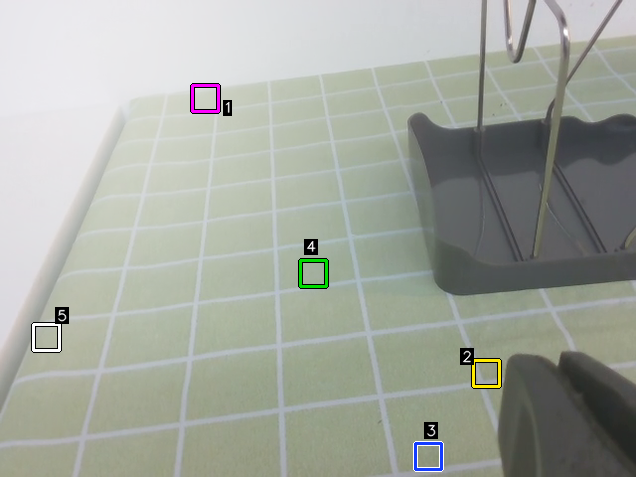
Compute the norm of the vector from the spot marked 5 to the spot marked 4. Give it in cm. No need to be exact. 16 cm
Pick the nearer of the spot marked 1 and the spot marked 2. The spot marked 2
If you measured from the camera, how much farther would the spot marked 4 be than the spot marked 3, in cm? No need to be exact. 10 cm
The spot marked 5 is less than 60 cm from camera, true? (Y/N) Y
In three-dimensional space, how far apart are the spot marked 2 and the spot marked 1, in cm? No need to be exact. 38 cm
